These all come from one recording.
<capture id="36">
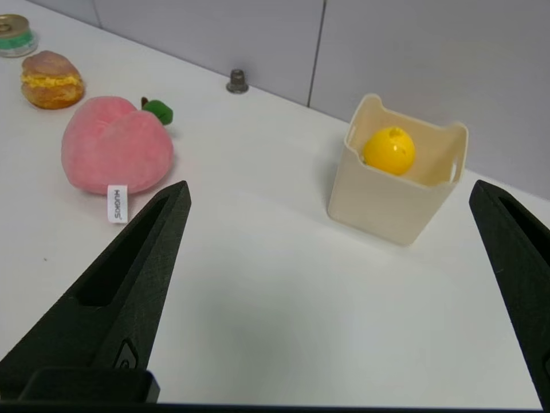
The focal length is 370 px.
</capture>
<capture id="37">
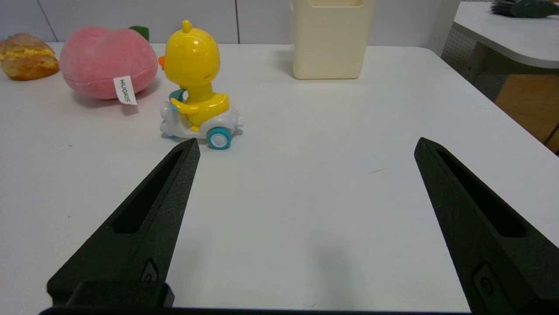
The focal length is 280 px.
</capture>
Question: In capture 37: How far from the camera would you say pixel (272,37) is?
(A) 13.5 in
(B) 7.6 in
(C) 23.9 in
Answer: C

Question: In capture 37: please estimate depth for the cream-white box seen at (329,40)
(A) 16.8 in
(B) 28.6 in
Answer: A

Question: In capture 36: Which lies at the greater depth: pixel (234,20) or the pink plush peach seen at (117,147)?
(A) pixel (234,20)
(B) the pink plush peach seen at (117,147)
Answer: A

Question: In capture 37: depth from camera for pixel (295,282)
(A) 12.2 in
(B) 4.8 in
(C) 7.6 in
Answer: C

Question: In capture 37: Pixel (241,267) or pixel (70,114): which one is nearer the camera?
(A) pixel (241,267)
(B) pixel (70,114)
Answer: A

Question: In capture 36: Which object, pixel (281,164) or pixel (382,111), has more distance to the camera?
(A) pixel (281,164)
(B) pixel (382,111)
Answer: A

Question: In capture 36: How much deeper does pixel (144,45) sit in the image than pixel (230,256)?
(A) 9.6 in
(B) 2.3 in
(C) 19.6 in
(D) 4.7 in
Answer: A

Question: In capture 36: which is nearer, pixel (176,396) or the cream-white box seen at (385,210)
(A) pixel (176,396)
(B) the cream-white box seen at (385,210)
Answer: A

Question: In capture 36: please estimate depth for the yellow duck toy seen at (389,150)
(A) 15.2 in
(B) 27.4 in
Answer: A

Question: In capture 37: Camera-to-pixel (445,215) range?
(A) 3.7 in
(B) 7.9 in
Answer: A

